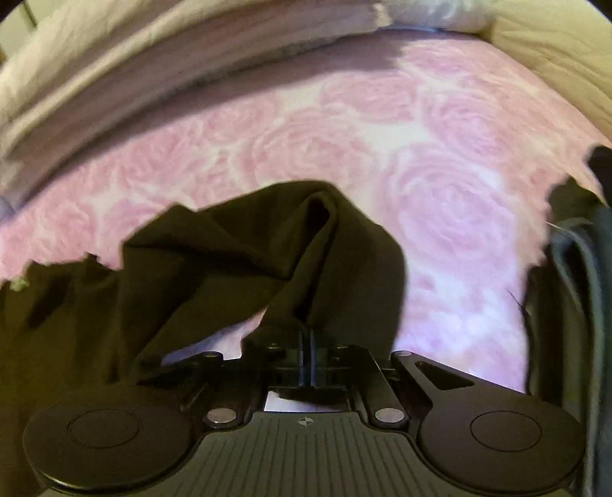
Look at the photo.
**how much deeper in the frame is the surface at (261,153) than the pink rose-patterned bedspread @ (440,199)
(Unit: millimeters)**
45 mm

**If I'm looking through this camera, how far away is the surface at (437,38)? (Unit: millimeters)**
368 mm

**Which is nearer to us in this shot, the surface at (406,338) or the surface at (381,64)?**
the surface at (406,338)

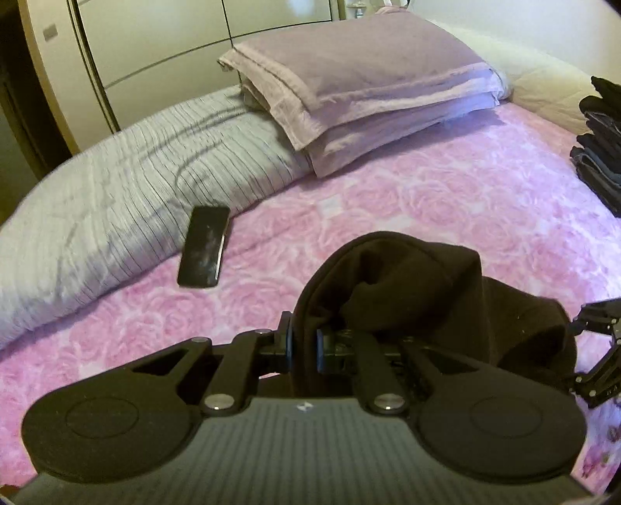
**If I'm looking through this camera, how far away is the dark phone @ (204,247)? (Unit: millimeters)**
524 mm

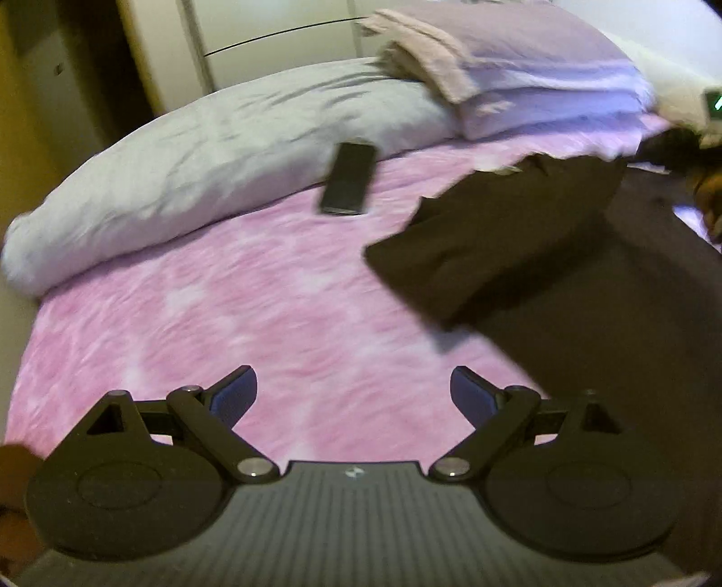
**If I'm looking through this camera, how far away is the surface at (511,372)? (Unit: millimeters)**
307 mm

